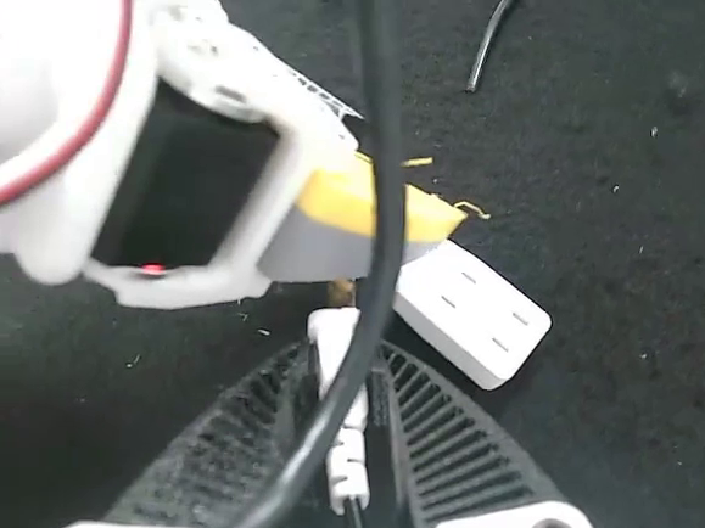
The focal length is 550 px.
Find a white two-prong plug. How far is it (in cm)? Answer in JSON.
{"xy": [453, 298], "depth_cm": 18.0}
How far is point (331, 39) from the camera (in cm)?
24.7
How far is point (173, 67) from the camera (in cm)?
8.4
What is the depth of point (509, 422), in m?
0.186
